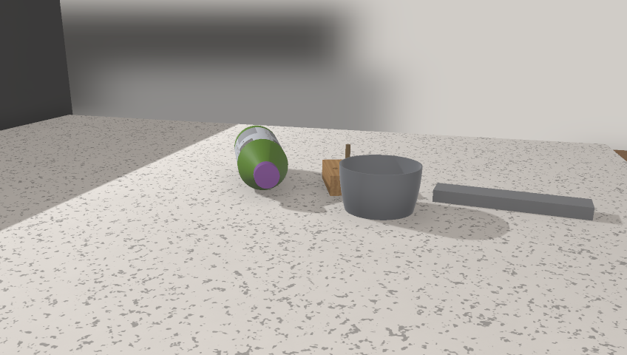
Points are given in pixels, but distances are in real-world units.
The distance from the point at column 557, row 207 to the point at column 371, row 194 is 211 mm.
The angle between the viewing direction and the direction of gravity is 74°.
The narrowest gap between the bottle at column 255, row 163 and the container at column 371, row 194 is 72 mm.
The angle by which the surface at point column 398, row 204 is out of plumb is 10°.
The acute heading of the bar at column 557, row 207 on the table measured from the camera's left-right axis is 21°.
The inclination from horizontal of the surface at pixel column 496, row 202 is 90°.
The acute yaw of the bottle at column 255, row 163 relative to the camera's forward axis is 10°.
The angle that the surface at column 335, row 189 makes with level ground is 90°.
